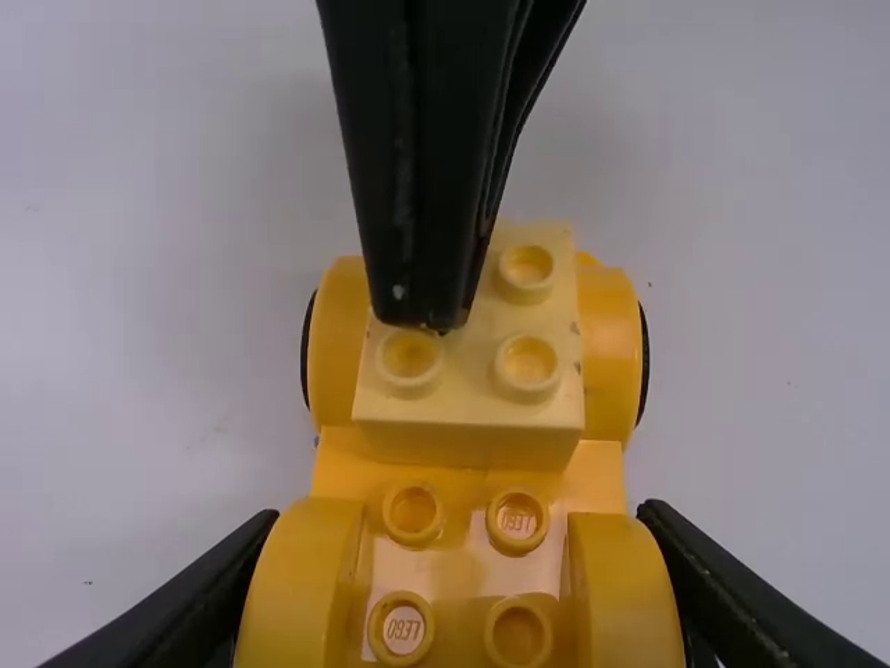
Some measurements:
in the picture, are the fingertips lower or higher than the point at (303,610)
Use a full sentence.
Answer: In the picture, the fingertips appear higher than the point at (303,610).
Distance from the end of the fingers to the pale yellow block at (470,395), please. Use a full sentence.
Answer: The gap between the jaw tips and the pale yellow block at (470,395) is about 3 cm.
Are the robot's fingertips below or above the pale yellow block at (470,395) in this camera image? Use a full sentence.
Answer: In the camera image, the robot's fingertips are below the pale yellow block at (470,395).
